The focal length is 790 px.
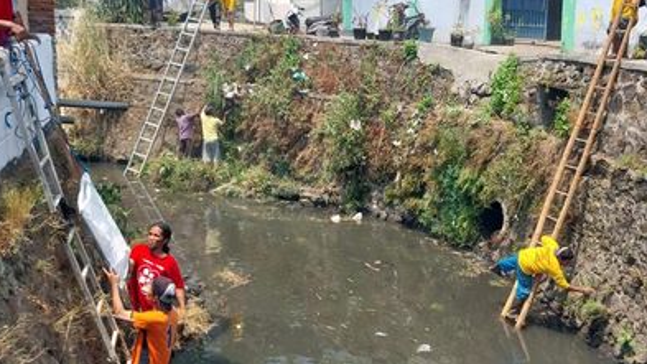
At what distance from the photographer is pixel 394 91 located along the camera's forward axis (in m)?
16.0

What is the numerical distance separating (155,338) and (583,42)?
526 inches

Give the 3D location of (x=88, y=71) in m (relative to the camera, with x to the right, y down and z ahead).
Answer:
(-5.84, -2.75, 20.08)

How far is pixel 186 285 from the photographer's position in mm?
11149

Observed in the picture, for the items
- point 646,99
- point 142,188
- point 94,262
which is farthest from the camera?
point 142,188

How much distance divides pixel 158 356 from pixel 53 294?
0.90 meters

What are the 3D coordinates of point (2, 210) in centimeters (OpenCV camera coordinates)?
(-230, 20, 583)

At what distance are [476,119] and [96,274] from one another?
804cm

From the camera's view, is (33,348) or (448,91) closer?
(33,348)

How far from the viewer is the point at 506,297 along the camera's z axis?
37.3ft

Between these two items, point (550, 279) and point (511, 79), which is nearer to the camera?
point (550, 279)

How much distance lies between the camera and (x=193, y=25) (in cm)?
2106

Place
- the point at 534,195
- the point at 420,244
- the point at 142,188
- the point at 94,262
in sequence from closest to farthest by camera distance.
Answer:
the point at 94,262, the point at 534,195, the point at 420,244, the point at 142,188

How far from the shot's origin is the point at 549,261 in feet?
32.2

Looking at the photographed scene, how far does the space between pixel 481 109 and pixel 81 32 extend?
1140cm

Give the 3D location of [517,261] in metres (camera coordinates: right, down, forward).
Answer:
(2.52, 1.02, 10.13)

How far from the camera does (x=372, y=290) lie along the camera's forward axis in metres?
11.9

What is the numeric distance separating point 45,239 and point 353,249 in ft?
26.2

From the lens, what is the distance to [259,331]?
10299 mm

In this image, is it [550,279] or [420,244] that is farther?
[420,244]

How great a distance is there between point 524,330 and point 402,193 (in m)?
4.89

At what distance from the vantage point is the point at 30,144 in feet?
19.8

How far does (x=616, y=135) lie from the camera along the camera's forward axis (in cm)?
1043
